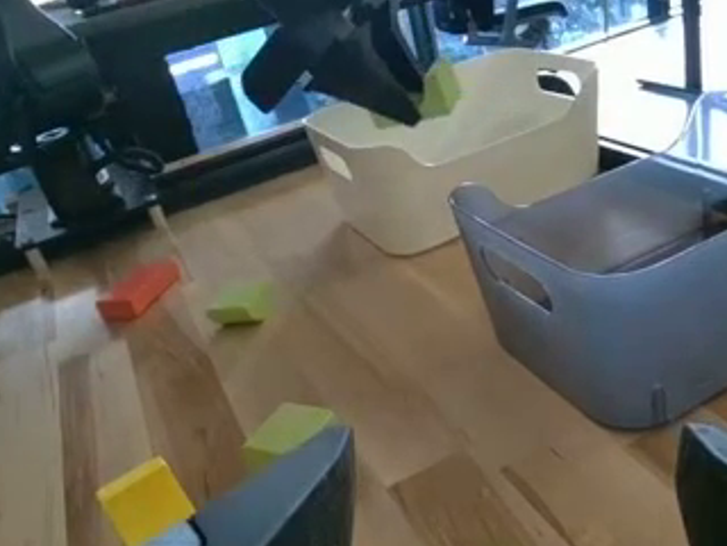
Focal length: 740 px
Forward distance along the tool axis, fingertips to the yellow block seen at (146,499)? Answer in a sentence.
Measured along the approach axis, the fingertips are short of the yellow block seen at (146,499) by 166 mm.

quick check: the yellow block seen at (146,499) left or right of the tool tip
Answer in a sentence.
The lateral correction needed for the yellow block seen at (146,499) is to the left.

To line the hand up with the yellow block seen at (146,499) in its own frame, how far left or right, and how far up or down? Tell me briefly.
The gripper should go 140 mm left and 118 mm down.

